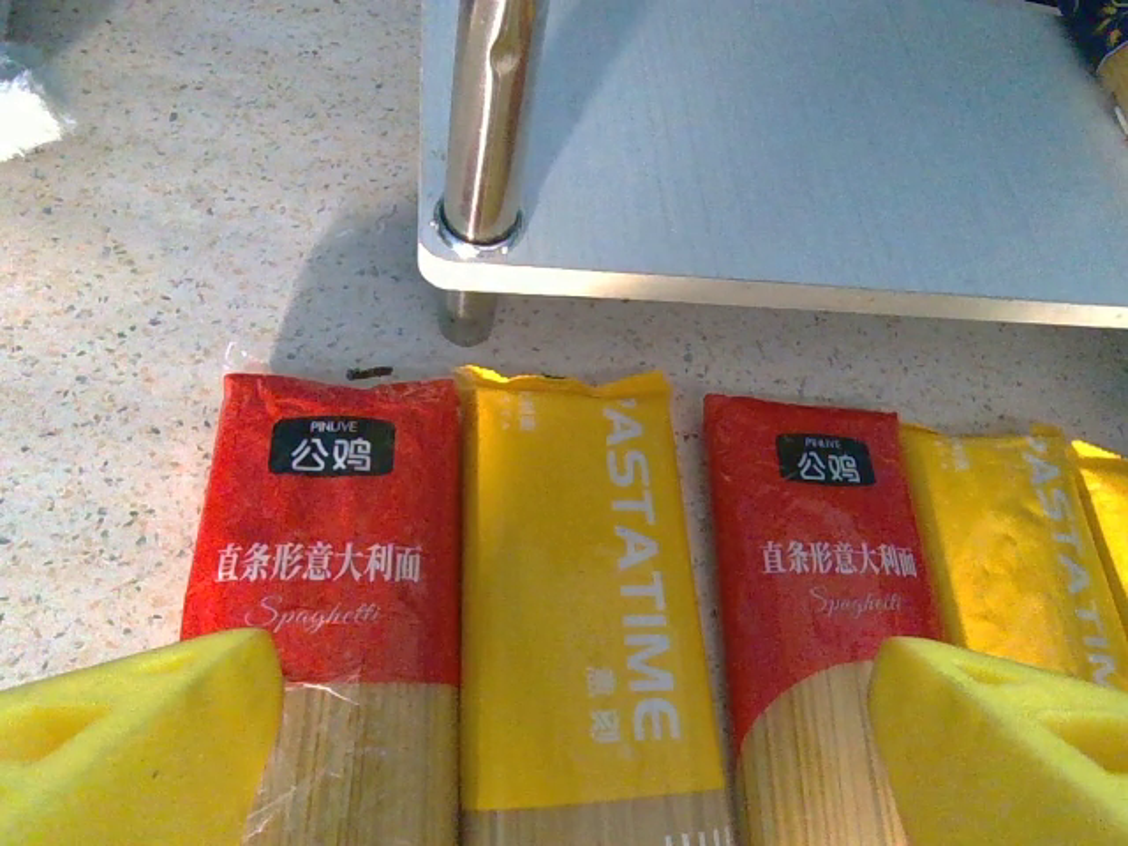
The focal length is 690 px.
Query: How wide do my fingers need to spread to hold the red pack near column 326, row 547? Round it.
Result: 3 in, roughly.
Query: How far is the red pack near column 326, row 547 away from the yellow pack near column 1016, row 568? Round it.
Result: Around 10 in, point to point.
Query: depth check: the yellow pack near column 1016, row 568 vs the red pack near column 326, row 547, which is farther
Result: My answer is the yellow pack.
